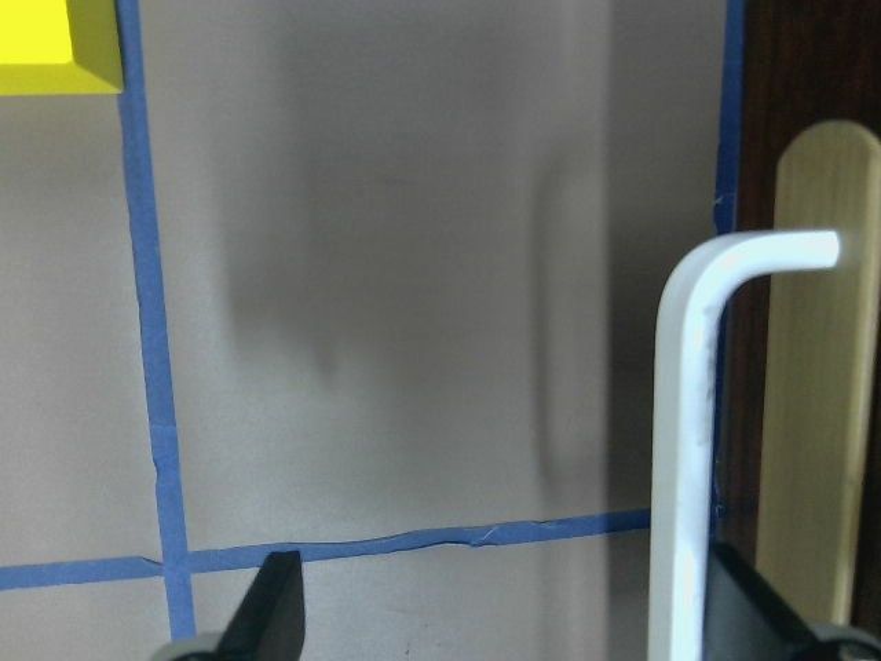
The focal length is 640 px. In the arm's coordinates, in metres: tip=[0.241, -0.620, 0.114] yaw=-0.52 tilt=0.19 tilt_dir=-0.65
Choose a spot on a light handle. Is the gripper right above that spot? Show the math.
Light handle: pixel (684, 453)
Going straight down, the gripper lands at: (425, 430)
Offset right in the image ≈ 0.038 m
Offset up in the image ≈ 0.033 m, ignoring height (the point only appears below the landing spot because of the viewpoint)
Image right, in the arm's axes = (cos(yaw), sin(yaw)) = (cos(-0.52), sin(-0.52)) = (0.868, -0.497)
Image up, in the arm's axes = (-sin(yaw), cos(yaw)) = (0.497, 0.868)
Move = offset right × image right + offset up × image up = 0.038 × (0.868, -0.497) + 0.033 × (0.497, 0.868) = (0.049, 0.010) m
Goal = tip + move = (0.241, -0.620) + (0.049, 0.010) = (0.290, -0.610) m
Length of the move = √(0.049² + 0.010²) = 0.050 m
Lined up (within 0.02 m)? 0.050 ≥ 0.02, so no
